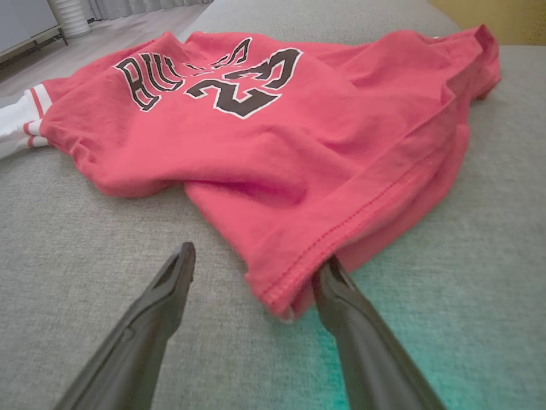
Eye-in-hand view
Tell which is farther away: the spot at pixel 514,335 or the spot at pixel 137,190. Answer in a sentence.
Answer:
As for the spot at pixel 514,335 and the spot at pixel 137,190, the farther away is the spot at pixel 137,190.
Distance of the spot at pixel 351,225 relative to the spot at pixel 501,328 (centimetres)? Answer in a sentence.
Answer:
The straight-line distance between the spot at pixel 501,328 and the spot at pixel 351,225 is 6.2 centimetres.
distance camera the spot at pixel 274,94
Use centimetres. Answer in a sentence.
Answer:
Looking through the camera, the spot at pixel 274,94 is about 21.8 centimetres away.
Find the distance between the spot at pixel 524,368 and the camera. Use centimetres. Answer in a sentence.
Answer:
The image puts the spot at pixel 524,368 at a depth of 8.8 centimetres.
